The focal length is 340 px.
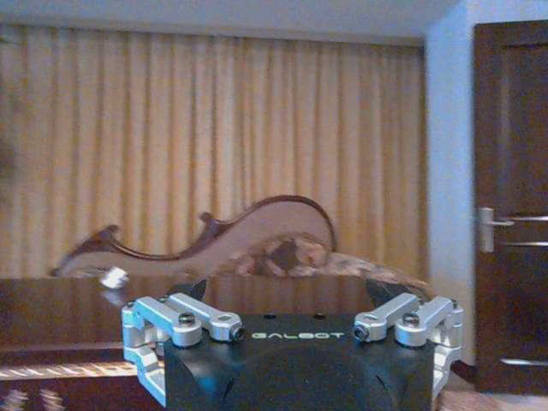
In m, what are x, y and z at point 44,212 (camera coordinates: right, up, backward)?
(-1.680, -0.038, -2.470)

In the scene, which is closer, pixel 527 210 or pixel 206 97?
pixel 527 210

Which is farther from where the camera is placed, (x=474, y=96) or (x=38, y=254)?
(x=38, y=254)

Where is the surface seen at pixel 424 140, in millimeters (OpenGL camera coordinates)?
(1275, 554, -2766)

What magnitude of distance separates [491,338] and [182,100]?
2535mm

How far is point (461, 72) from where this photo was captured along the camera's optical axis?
6.488 feet

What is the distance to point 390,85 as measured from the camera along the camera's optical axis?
2.757 m

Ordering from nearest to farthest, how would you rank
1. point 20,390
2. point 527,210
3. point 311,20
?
point 20,390, point 527,210, point 311,20

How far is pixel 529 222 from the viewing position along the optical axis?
177.9 centimetres

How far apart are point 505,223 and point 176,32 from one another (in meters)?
2.531

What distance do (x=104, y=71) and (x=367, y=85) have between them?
2.065 metres

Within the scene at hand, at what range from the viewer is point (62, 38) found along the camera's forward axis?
8.152ft

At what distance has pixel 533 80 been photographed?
1789 millimetres

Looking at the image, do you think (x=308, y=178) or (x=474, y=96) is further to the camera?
(x=308, y=178)

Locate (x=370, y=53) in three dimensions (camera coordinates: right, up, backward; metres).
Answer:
(0.824, 1.273, -2.751)

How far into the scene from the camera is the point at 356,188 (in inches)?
106.61

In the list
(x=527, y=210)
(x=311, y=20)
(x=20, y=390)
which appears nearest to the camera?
(x=20, y=390)

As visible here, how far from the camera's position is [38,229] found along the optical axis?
2.467 meters

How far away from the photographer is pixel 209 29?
2465 millimetres

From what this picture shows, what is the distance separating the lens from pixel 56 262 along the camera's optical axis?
247.8cm

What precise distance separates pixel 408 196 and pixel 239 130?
1.478 m

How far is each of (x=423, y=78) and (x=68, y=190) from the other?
9.687ft

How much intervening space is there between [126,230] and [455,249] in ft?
7.399
